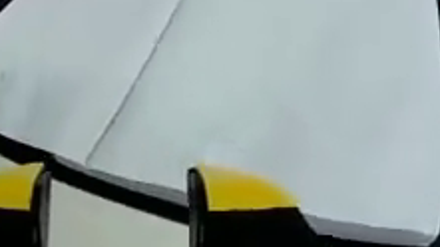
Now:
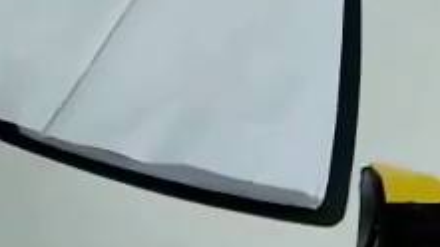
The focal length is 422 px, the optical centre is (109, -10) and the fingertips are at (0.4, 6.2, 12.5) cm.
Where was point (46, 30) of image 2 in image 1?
[85, 32]
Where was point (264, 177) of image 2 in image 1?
[371, 216]
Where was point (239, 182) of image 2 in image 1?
[343, 224]
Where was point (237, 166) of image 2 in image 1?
[338, 202]
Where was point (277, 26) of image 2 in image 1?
[365, 15]
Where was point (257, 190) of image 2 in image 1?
[363, 231]
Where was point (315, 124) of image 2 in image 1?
[425, 140]
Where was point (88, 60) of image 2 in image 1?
[138, 67]
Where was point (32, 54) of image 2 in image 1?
[70, 64]
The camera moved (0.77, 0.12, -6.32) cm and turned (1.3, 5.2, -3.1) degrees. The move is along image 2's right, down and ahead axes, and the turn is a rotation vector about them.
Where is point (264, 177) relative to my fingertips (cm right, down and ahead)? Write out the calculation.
Match in image 1: (371, 216)
Lens distortion: too large to triangulate
Depth ~ 20.6 cm
Right of the camera ~ 8.6 cm
Down from the camera ~ 10.4 cm
From the fingertips = (right, down, depth) - fingertips = (8.6, 10.4, 20.6) - (0.4, 6.2, 12.5) = (8.2, 4.2, 8.1) cm
Between the fingers? no
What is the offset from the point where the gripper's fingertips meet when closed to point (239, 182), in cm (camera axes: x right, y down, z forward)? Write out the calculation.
Match in image 1: (343, 224)
Lens distortion: too large to triangulate
Depth ~ 21.1 cm
Right of the camera ~ 7.3 cm
Down from the camera ~ 10.7 cm
From the fingertips = (right, down, depth) - fingertips = (7.3, 10.7, 21.1) - (0.4, 6.2, 12.5) = (6.9, 4.5, 8.6) cm
Between the fingers? no
